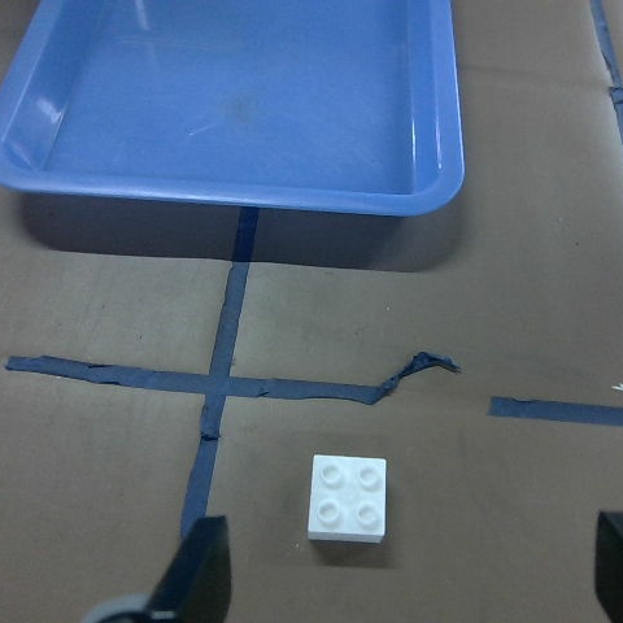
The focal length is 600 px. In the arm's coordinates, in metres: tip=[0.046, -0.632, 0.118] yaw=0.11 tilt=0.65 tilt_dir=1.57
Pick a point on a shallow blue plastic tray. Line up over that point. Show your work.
Shallow blue plastic tray: at (305, 104)
Spot straight below the gripper: (375, 586)
Gap right in the image ≈ -0.042 m
Gap up in the image ≈ 0.287 m
Image right, in the arm's axes = (cos(yaw), sin(yaw)) = (cos(0.11), sin(0.11)) = (0.994, 0.110)
Image up, in the arm's axes = (-sin(yaw), cos(yaw)) = (-0.110, 0.994)
Move = gap right × image right + gap up × image up = -0.042 × (0.994, 0.110) + 0.287 × (-0.110, 0.994) = (-0.073, 0.281) m
Goal = tip + move = (0.046, -0.632) + (-0.073, 0.281) = (-0.027, -0.351) m
Distance to move = √((-0.073)² + 0.281²) = 0.290 m
Already lined up (within 0.02 m)? 0.290 ≥ 0.02, so no
